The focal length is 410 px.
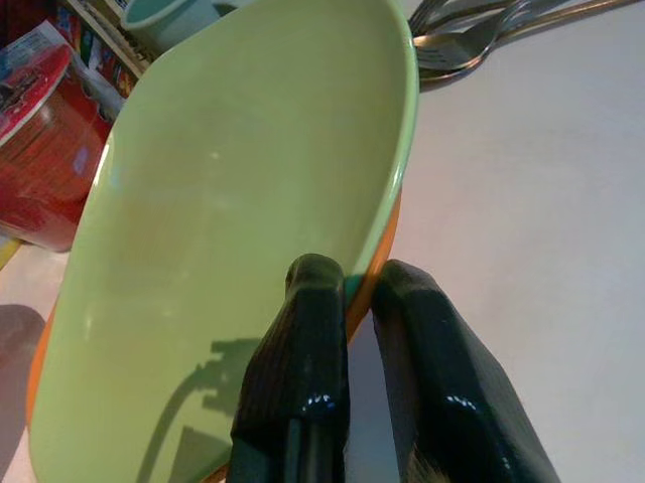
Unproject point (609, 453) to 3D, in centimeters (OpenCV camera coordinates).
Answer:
(7.9, 5.9, 11.3)

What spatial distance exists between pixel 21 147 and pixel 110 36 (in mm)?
145

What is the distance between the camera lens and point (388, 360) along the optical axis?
8.4cm

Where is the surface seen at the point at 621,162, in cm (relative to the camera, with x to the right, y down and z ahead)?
(11.3, -3.0, 15.4)

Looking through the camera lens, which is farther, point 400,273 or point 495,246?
point 495,246

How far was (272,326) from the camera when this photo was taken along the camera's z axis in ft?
0.24

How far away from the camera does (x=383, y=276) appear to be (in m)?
0.09

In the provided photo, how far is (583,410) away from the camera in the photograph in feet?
0.39

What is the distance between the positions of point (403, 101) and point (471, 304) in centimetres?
8.4

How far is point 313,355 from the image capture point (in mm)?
63

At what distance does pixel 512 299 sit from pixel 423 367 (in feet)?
0.32

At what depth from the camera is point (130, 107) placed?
24.5 cm

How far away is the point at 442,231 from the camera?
170 mm

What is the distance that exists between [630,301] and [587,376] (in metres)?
0.03

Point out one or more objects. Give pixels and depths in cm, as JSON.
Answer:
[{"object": "orange plate", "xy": [376, 266], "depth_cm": 9.4}]

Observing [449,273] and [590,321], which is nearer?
[590,321]

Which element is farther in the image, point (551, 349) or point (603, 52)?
point (603, 52)

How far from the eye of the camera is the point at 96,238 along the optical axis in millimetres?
229
